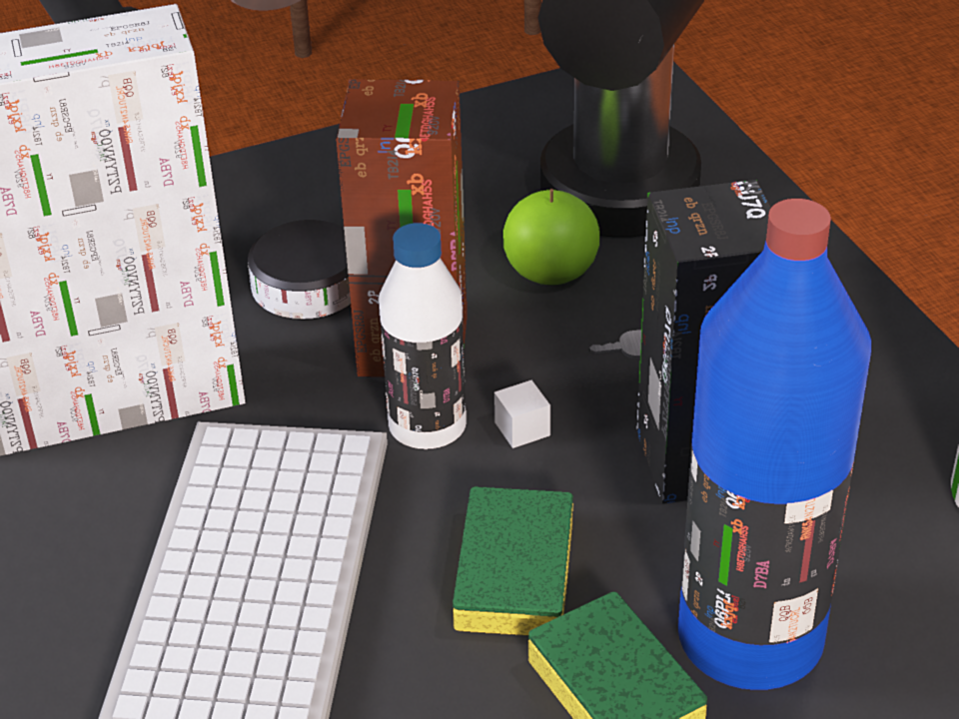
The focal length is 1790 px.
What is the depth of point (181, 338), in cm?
119.4
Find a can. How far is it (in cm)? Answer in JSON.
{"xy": [301, 270], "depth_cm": 130.3}
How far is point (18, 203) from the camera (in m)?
1.092
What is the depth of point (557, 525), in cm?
111.6
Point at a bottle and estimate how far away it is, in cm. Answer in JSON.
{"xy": [423, 343], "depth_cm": 114.7}
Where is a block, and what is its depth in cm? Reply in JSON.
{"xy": [522, 413], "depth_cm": 119.1}
